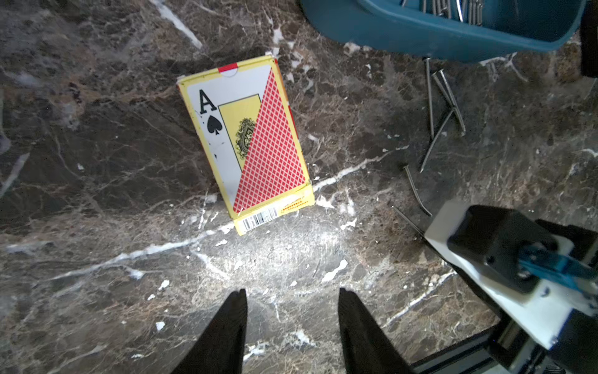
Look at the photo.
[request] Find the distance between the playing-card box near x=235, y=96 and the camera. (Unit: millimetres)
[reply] 140 millimetres
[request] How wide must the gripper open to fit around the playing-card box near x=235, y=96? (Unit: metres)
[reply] 0.064 metres
